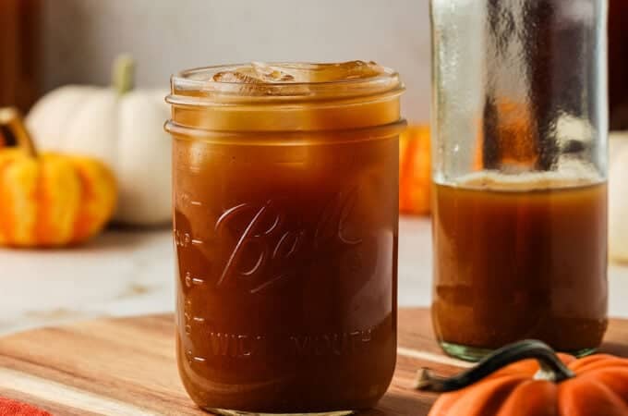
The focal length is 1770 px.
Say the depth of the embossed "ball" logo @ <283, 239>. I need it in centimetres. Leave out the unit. 62.4
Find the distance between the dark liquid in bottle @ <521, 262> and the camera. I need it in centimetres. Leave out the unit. 70.6
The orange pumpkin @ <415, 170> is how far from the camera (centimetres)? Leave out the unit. 114.1
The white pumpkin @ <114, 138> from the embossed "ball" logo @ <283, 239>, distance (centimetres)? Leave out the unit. 56.5
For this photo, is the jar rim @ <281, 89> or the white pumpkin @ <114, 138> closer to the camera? jar rim
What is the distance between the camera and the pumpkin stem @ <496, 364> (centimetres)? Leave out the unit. 55.4
